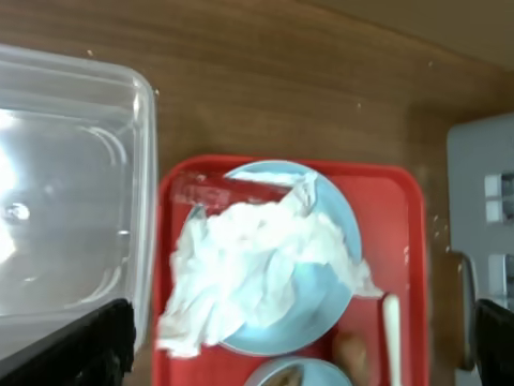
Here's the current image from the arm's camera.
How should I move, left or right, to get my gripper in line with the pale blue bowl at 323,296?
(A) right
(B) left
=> (A)
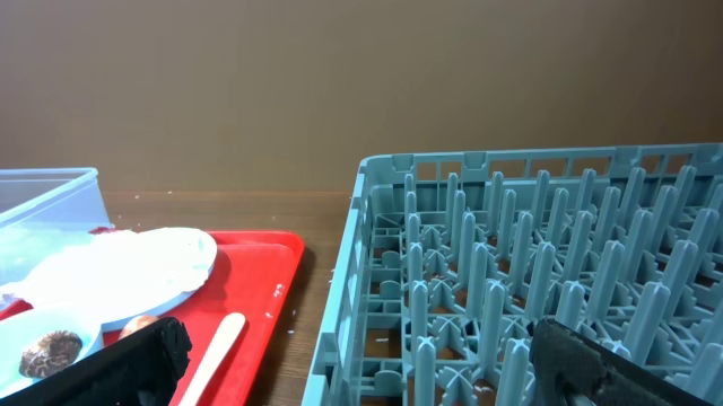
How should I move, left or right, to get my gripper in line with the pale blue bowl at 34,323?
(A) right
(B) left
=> (B)
